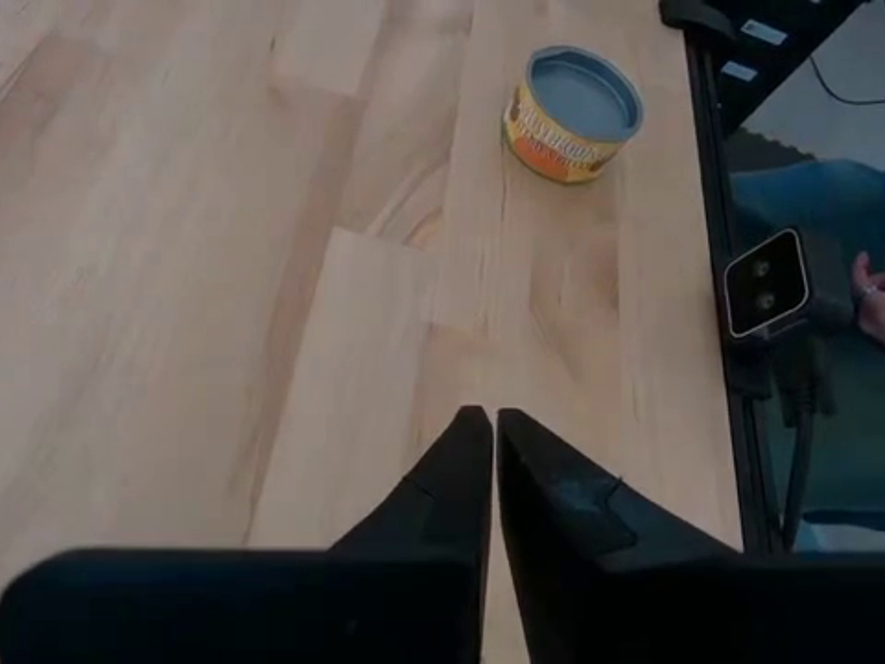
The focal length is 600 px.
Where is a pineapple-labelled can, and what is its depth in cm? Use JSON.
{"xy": [576, 107], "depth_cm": 29.9}
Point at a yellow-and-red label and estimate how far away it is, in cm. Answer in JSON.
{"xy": [563, 155], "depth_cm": 29.8}
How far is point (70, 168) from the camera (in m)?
0.238
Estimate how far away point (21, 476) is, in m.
0.188
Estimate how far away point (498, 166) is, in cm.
30.9
